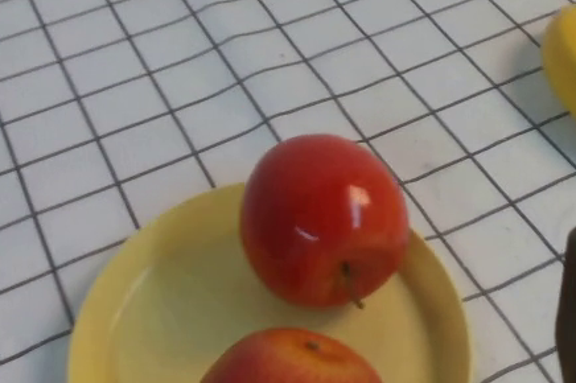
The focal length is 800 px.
Operator: the depth at the yellow plate located at [180, 293]?
Robot: 389 millimeters
Operator: If you measured straight from the yellow plate located at [180, 293] to the apple located at [324, 217] with a ruler, what would you get?
Robot: 98 millimeters
Operator: I need the width of the apple located at [324, 217].
Robot: 74 millimeters
